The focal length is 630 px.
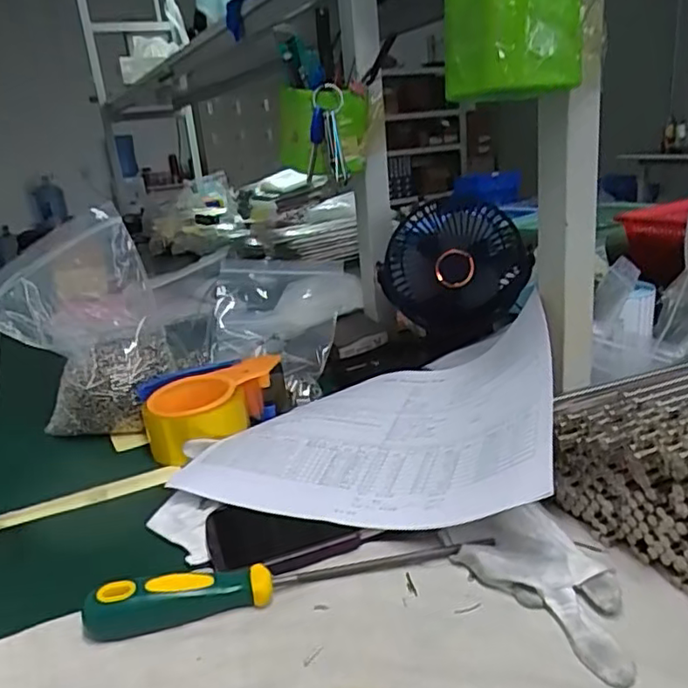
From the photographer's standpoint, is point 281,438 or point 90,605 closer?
point 90,605

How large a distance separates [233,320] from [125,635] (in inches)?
16.91

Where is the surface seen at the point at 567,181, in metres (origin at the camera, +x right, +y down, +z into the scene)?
(0.157, -0.114, 0.443)

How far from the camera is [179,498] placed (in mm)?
482

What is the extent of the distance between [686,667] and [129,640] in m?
0.301

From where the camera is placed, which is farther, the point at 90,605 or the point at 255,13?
the point at 255,13

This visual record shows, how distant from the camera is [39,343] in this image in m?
0.632

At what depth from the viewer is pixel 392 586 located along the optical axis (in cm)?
38.6

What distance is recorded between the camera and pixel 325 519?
43.0 cm

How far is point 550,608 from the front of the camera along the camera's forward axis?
351 millimetres

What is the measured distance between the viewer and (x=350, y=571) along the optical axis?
1.299 ft

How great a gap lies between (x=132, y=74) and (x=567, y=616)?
206.4 cm

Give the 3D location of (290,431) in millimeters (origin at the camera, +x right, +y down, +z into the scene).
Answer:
(-46, 75, 533)

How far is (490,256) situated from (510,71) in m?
0.325

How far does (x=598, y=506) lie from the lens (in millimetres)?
411

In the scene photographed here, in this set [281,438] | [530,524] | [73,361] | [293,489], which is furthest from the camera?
[73,361]

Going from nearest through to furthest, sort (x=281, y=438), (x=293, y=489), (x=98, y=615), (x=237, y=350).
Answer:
(x=98, y=615) → (x=293, y=489) → (x=281, y=438) → (x=237, y=350)

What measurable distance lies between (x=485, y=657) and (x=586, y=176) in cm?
32.8

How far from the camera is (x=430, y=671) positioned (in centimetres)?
32.3

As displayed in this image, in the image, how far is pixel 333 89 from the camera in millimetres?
612

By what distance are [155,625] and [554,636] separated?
22.7 cm

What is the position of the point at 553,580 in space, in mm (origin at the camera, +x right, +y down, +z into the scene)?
(123, 138, 364)

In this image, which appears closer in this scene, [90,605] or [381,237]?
[90,605]
